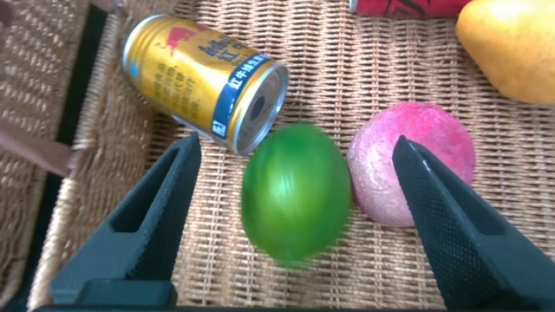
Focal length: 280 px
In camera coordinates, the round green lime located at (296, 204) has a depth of 13.6 cm.
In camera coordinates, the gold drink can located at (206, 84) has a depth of 16.1 cm.
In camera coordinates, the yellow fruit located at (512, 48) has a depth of 16.9 cm.
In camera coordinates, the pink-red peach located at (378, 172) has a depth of 14.4 cm.
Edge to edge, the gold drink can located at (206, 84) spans 6.3 cm.
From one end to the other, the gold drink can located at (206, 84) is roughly 10.9 cm.
